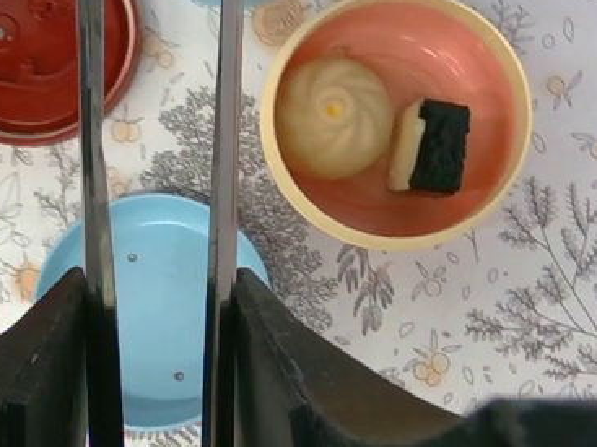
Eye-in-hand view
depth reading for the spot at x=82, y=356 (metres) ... 0.12
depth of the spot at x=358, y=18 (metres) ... 0.34
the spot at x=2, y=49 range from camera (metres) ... 0.35
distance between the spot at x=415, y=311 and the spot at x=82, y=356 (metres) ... 0.26
